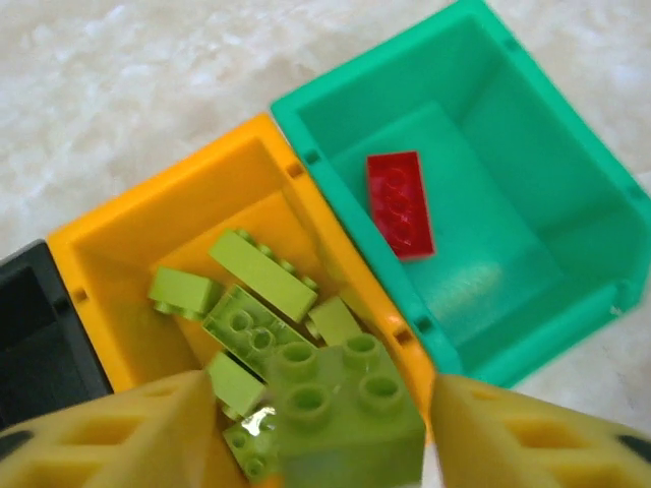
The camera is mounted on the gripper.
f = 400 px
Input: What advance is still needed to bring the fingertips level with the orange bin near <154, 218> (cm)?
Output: Roughly 11.8 centimetres ahead of the tips.
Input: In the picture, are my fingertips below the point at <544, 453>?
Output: No.
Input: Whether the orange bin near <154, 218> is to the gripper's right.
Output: no
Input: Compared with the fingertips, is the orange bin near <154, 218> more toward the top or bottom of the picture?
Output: The orange bin near <154, 218> is nearer the top of the picture than the fingertips.
